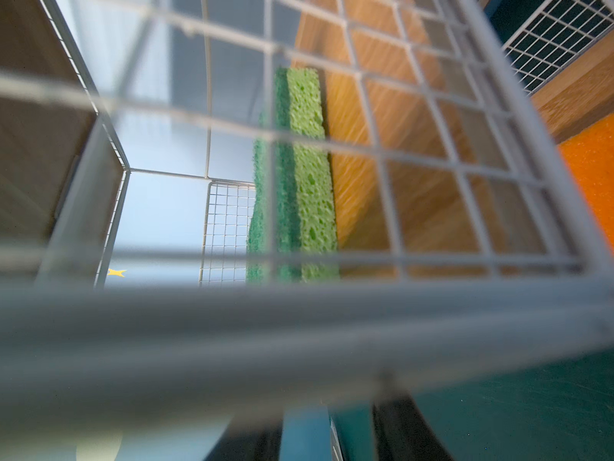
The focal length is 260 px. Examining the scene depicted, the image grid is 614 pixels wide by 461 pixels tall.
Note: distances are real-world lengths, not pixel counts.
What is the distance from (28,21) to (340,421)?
0.782 m

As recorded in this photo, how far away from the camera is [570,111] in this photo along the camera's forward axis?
21.5 centimetres

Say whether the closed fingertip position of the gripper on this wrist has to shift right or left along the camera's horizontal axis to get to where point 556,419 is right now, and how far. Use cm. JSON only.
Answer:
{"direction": "right", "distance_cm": 22.2}

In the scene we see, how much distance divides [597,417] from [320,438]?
70.5 centimetres

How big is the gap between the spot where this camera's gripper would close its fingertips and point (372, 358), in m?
0.053

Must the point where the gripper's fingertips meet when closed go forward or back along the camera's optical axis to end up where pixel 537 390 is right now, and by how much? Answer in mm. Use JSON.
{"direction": "forward", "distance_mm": 149}

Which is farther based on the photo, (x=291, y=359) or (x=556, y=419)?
(x=556, y=419)

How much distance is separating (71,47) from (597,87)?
402 mm

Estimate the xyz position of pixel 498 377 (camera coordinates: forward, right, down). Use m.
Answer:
(0.283, 0.213, 0.152)

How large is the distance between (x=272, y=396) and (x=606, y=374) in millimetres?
301

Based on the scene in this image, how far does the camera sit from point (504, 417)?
0.906 ft

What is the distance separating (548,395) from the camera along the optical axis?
9.36 inches

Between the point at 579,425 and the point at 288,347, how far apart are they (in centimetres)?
32.0

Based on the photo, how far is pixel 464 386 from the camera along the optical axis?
1.063ft

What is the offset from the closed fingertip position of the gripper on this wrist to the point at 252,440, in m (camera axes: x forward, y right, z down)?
(-0.036, -0.018, -0.002)

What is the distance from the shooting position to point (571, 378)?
0.221 m

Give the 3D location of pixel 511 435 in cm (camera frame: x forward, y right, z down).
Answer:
(26.9, 21.4, 19.9)

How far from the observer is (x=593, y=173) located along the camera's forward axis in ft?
0.613

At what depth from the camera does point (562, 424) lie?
22.8 centimetres

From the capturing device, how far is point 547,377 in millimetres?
238

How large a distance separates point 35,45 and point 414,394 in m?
0.532

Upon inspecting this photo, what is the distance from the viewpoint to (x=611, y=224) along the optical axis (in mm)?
176

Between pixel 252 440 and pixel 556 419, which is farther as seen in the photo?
pixel 556 419

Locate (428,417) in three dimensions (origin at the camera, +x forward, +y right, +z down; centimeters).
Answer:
(37.9, 17.8, 25.3)
